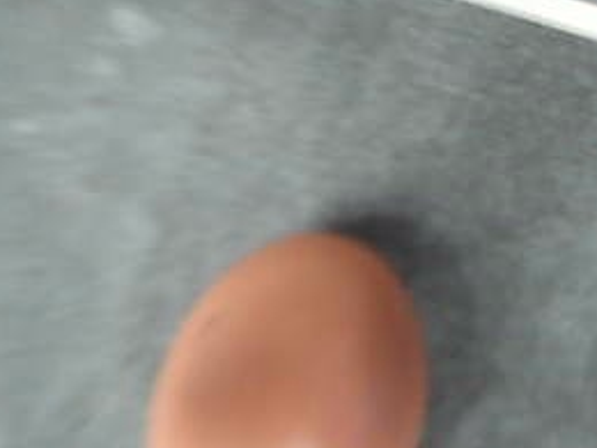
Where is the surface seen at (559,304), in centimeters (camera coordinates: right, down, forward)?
(4.6, 1.4, 18.7)

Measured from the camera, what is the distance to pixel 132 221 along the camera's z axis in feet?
0.673

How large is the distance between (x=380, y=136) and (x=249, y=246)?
0.107 ft

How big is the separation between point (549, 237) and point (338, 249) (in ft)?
0.139

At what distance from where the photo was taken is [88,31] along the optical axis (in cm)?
21.5

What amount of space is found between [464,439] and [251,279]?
50mm

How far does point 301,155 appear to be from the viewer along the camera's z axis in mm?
201

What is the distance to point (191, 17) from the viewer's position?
0.695 feet

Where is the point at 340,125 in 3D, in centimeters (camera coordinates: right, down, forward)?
(0.8, -1.9, 20.1)

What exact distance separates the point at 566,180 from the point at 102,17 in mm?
99

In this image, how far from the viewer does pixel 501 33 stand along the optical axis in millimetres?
199

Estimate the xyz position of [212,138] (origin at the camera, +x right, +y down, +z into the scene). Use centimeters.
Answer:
(-1.7, -1.7, 20.5)

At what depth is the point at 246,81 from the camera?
207 mm

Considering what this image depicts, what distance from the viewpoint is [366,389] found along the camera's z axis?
0.528ft

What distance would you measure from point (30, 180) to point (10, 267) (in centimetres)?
1.9

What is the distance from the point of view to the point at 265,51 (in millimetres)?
207

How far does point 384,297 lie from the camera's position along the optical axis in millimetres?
168
